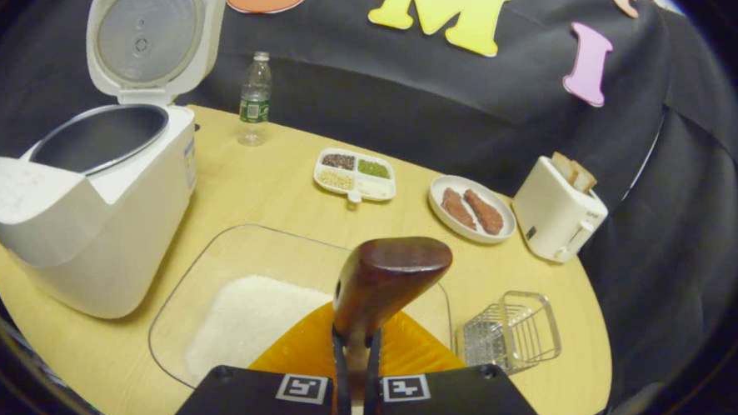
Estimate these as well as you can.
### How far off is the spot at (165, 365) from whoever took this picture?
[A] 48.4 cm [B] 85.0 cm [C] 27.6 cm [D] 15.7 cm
[D] 15.7 cm

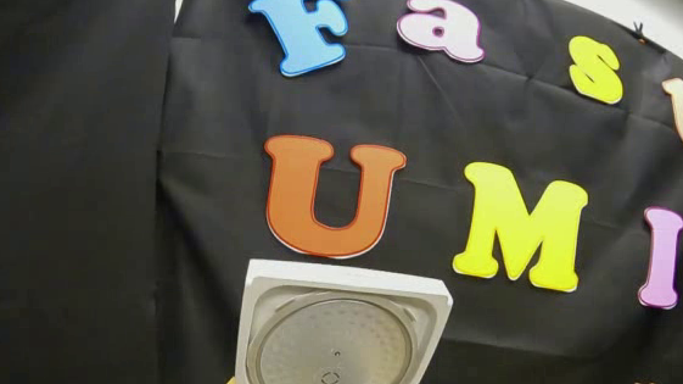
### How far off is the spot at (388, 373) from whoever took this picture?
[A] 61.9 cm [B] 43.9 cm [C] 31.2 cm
[B] 43.9 cm

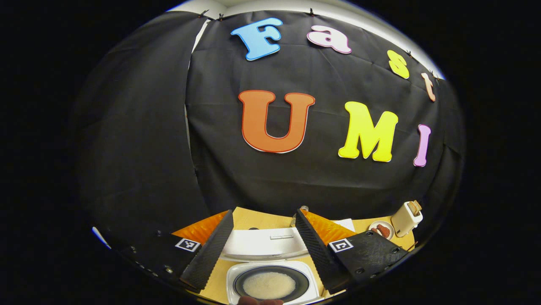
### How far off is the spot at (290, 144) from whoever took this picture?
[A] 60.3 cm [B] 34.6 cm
[A] 60.3 cm

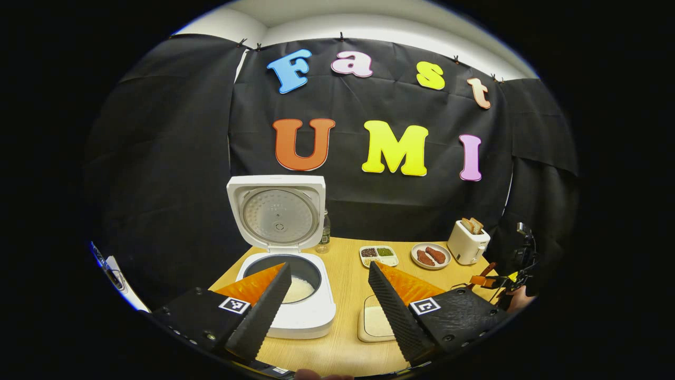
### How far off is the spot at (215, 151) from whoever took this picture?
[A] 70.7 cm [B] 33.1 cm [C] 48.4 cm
[A] 70.7 cm

